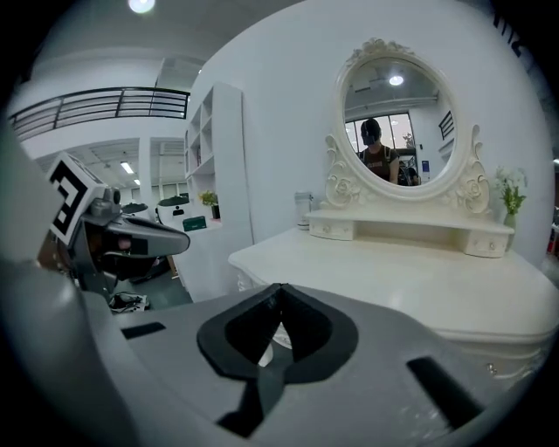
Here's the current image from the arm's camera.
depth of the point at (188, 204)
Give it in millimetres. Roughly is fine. 1822
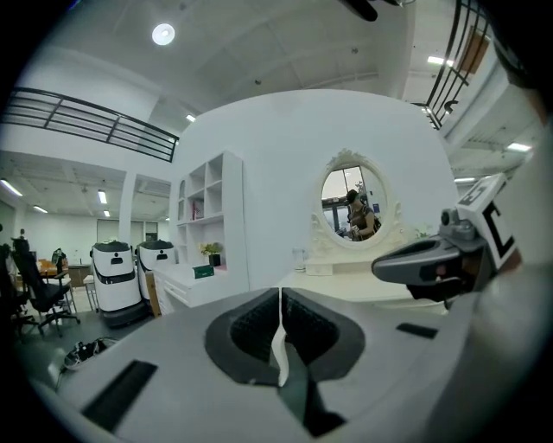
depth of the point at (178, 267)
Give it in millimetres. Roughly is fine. 1175
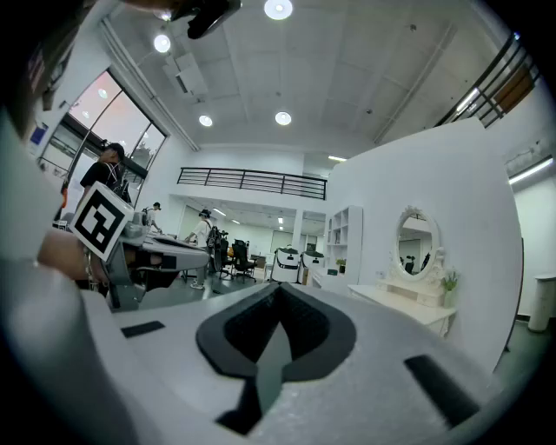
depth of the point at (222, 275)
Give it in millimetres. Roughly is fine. 3467
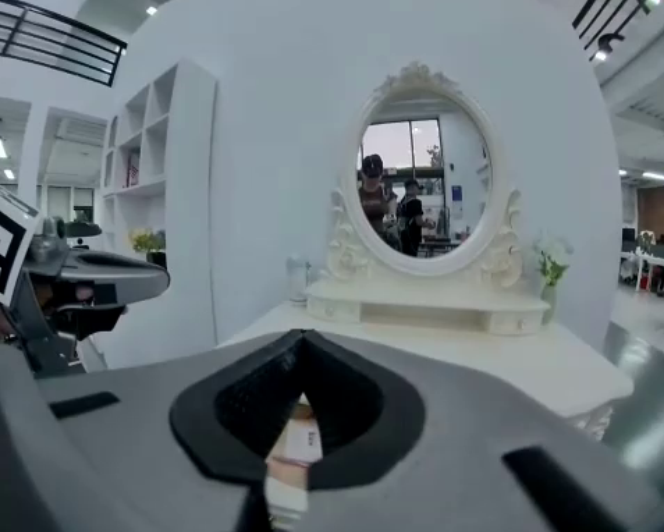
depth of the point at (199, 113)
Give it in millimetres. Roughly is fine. 745
